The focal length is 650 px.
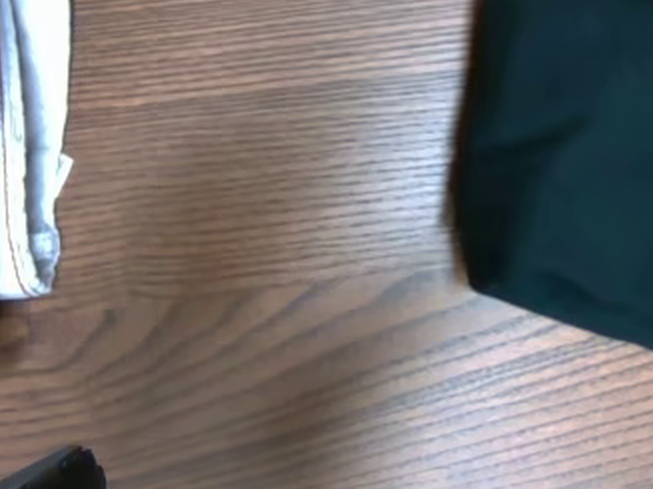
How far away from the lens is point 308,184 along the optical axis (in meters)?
0.304

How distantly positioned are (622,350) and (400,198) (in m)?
0.132

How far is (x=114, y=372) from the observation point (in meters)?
0.315

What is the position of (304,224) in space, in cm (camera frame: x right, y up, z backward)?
(-0.9, 0.9, -30.5)

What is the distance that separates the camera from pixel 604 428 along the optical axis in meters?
0.303

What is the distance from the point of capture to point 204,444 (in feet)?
1.031

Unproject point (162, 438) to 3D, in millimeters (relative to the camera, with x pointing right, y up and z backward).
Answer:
(-75, -91, -315)

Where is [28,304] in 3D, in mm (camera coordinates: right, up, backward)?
(-134, -27, -315)

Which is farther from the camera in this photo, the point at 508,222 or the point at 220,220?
the point at 220,220

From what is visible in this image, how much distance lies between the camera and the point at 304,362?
30.9 centimetres

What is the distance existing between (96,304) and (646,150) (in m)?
0.260

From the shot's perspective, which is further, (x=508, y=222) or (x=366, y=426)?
(x=366, y=426)

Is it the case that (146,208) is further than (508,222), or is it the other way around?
(146,208)

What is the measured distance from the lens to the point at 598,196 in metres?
0.279

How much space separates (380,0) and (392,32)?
1.5 cm

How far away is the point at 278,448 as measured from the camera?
31.3 centimetres

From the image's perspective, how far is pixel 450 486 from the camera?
0.309 m

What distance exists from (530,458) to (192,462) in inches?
6.38

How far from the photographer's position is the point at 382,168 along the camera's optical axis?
0.990 feet

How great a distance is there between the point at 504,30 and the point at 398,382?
168mm

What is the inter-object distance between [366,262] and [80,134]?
0.461 ft
